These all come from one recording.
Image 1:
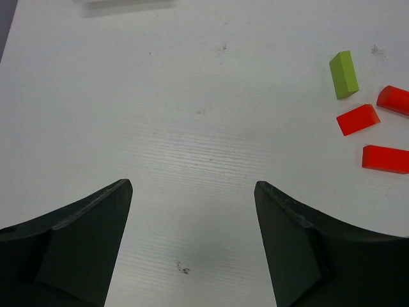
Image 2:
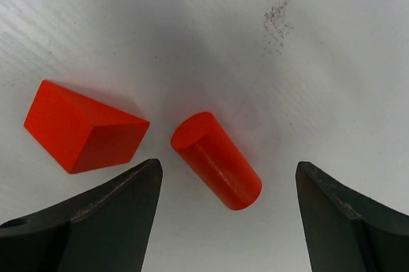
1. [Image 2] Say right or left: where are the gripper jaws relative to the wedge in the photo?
Right.
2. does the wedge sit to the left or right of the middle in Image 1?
Right.
